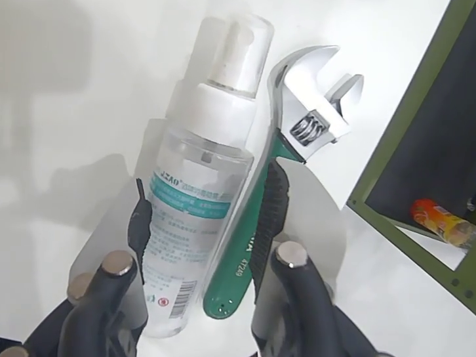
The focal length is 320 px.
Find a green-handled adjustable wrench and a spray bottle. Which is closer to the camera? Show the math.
Green-handled adjustable wrench: at (306, 118), depth ≈ 14.2 cm
Spray bottle: at (204, 163), depth ≈ 11.5 cm
Depths: 11.5 < 14.2
Answer: spray bottle
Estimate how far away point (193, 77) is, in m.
0.140
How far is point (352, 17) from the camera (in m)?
0.133
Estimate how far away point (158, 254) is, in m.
0.130
